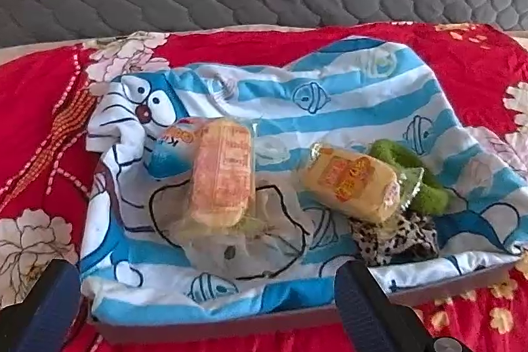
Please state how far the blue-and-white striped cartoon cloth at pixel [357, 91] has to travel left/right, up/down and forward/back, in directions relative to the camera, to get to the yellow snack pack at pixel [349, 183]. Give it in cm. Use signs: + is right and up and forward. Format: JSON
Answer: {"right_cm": -4.1, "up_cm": -8.0, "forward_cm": -9.1}
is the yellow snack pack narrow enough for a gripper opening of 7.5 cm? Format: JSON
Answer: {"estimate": true}
